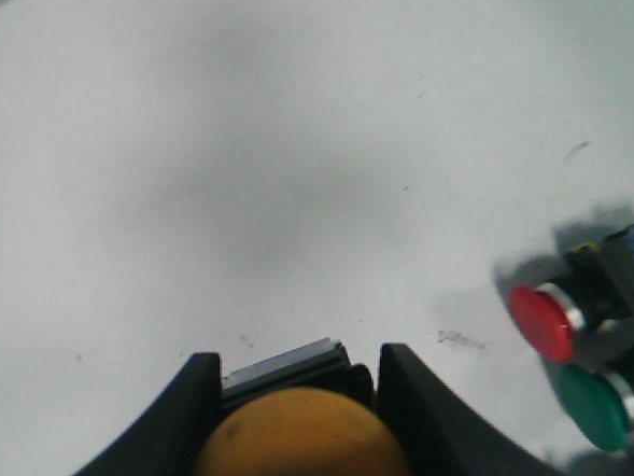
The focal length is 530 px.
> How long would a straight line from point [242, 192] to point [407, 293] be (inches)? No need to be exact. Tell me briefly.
Point [242, 192] and point [407, 293] are 4 inches apart.
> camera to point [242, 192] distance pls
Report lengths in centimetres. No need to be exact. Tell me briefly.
The z-distance from the camera to point [242, 192] is 28 centimetres.
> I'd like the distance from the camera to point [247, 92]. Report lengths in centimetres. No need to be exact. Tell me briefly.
Relative to the camera, point [247, 92] sits at a depth of 28 centimetres.
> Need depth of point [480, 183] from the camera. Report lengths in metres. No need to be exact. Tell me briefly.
Relative to the camera, point [480, 183] sits at a depth of 0.28 metres.
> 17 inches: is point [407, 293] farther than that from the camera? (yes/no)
No.
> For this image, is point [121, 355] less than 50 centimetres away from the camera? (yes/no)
Yes.
